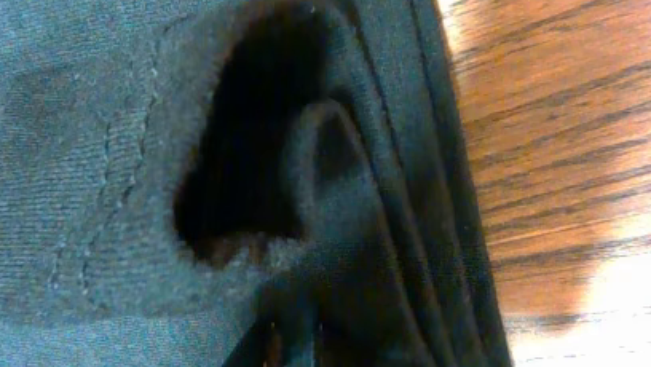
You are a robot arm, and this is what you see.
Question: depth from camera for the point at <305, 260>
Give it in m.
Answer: Close to 0.088 m.

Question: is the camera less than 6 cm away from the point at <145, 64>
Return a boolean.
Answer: False

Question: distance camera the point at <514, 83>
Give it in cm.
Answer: The point at <514, 83> sits about 7.7 cm away.

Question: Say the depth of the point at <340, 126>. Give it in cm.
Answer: Depth: 7.9 cm.

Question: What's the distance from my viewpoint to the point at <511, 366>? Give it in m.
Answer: Estimated at 0.092 m.

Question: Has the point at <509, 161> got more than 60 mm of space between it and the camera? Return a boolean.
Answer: True

